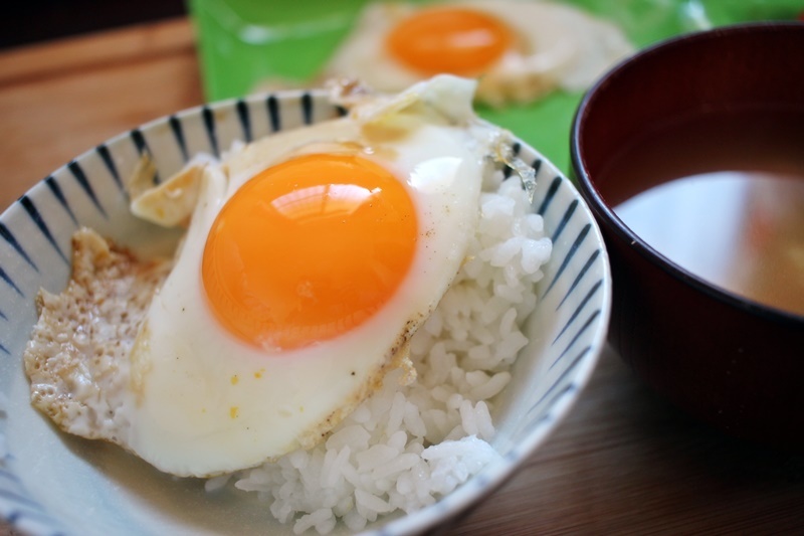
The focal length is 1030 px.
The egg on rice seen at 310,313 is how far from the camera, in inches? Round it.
7 inches
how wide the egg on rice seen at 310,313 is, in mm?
97 millimeters
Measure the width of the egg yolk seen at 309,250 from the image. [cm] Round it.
4 centimeters
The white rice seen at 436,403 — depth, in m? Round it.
0.20 meters
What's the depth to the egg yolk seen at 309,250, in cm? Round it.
19 centimeters
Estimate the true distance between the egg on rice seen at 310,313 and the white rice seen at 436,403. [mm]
33 millimeters
